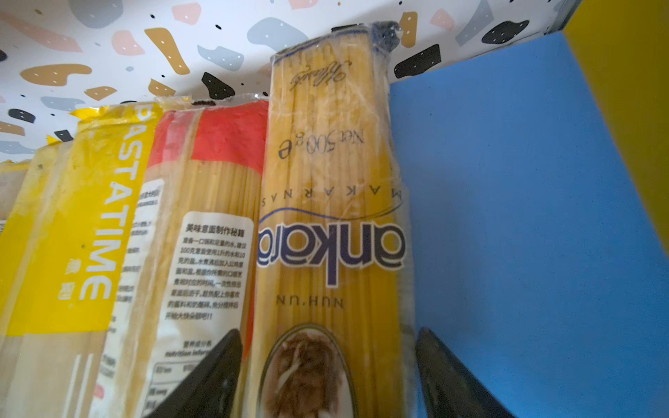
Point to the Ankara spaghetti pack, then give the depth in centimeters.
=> (x=325, y=180), 10.4 centimetres
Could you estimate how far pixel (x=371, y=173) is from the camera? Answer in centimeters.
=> 10.0
